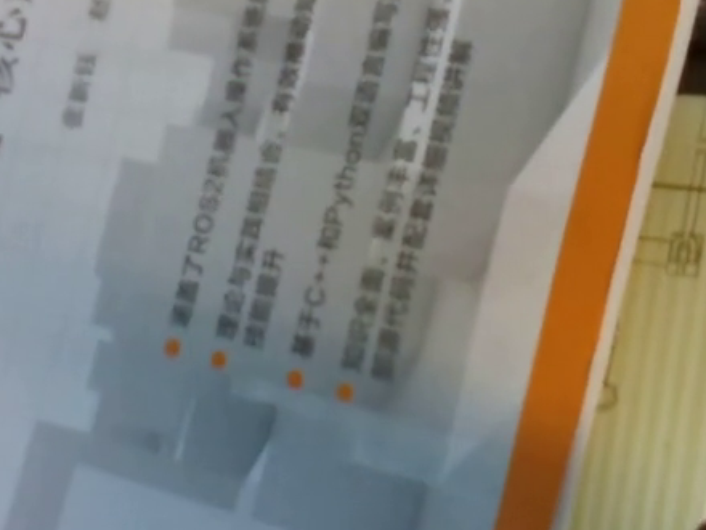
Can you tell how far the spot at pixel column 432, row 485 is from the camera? 5.8 inches
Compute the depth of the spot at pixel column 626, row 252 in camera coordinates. 5.9 inches
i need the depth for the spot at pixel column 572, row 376 5.7 inches
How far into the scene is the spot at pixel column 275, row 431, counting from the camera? 6.2 inches
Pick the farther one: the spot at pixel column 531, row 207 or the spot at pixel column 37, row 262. the spot at pixel column 37, row 262
